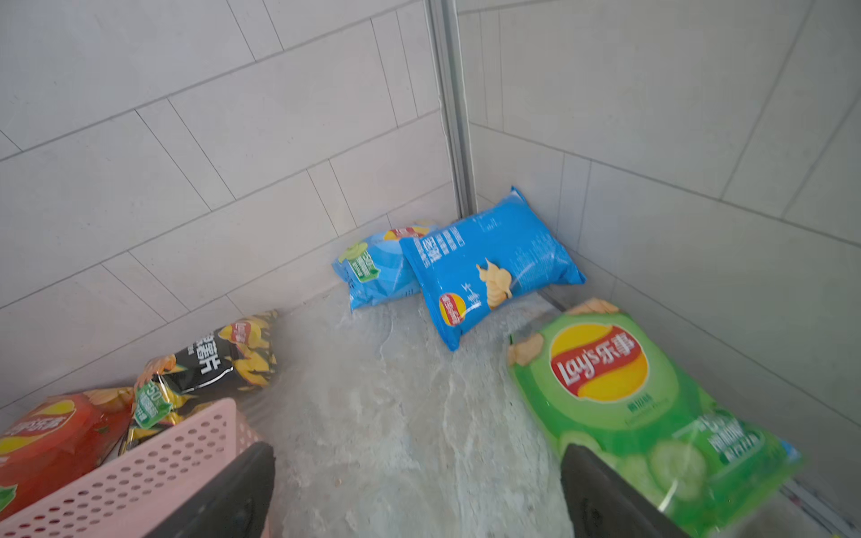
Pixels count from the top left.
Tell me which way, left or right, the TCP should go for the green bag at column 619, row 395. right
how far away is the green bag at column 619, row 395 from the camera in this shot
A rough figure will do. around 25 centimeters
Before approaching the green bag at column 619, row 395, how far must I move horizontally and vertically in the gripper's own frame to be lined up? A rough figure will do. 17 centimeters right and 10 centimeters down
